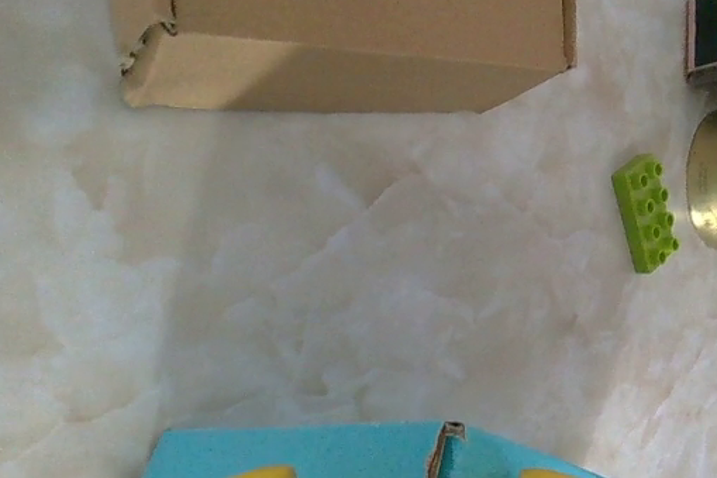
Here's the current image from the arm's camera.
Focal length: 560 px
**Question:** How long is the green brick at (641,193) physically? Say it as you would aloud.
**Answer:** Six centimetres

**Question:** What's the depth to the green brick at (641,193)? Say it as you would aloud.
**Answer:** Thirty-one centimetres

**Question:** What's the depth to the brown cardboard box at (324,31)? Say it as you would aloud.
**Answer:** Fifteen centimetres

